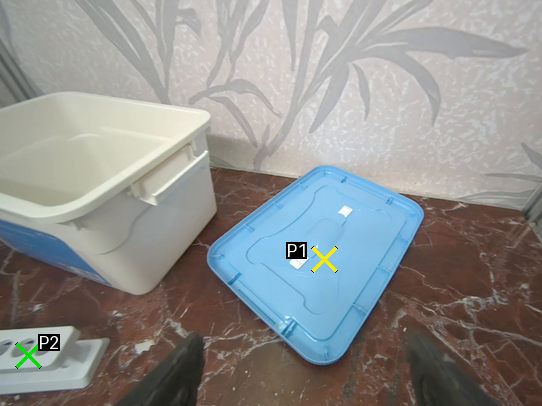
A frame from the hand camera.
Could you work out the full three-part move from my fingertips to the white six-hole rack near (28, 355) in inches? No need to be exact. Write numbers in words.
eleven inches to the left / five inches down / three inches forward
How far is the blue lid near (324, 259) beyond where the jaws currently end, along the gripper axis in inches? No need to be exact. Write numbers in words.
nine inches
